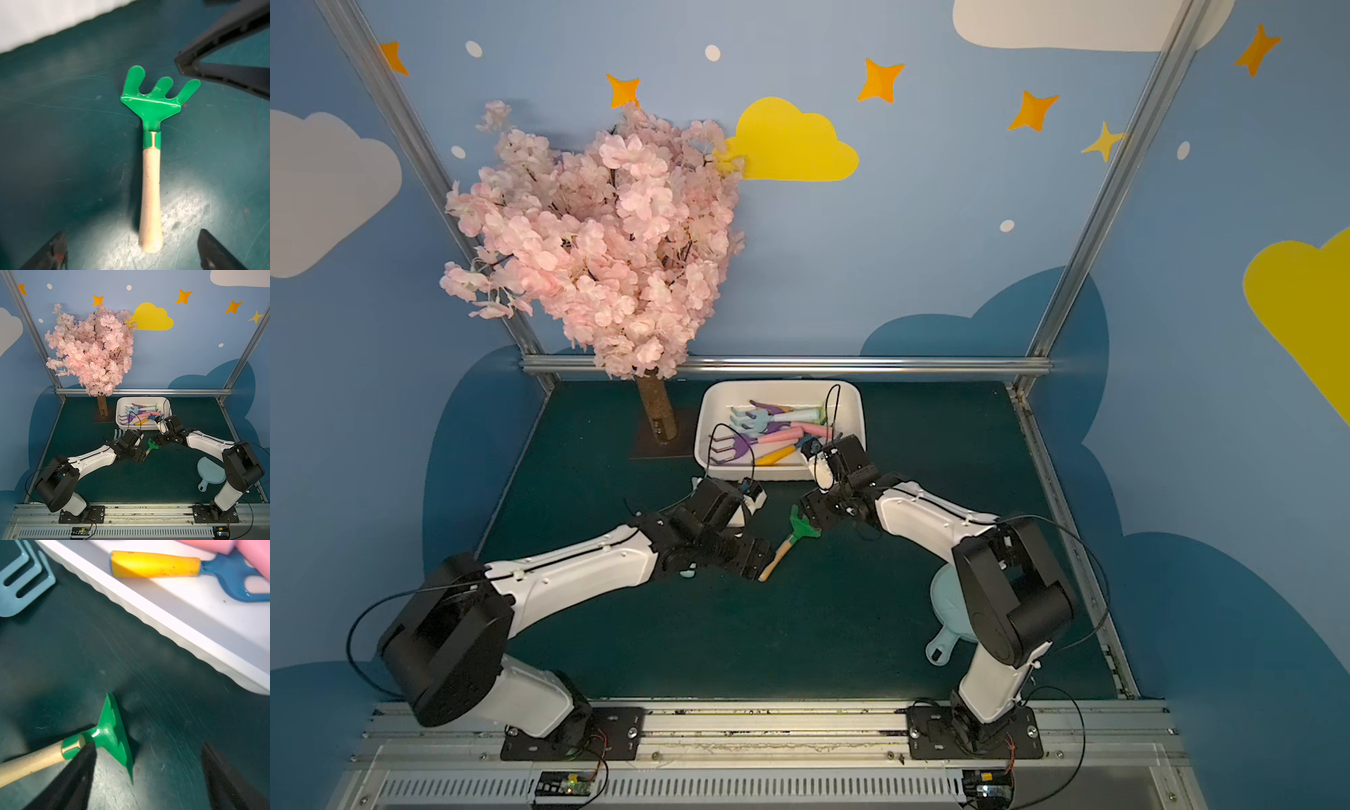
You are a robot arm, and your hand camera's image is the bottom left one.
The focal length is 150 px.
gripper centering move for the yellow handle at <163, 564> - 2 centimeters to the right, 11 centimeters up
the yellow handle at <163, 564> forward separation from the fingertips along the gripper's pointing direction - 14 centimeters
the light blue rake at <15, 588> lateral offset relative to the gripper - 17 centimeters to the left
Cam-frame gripper up/down to face the light blue rake at <15, 588> - up
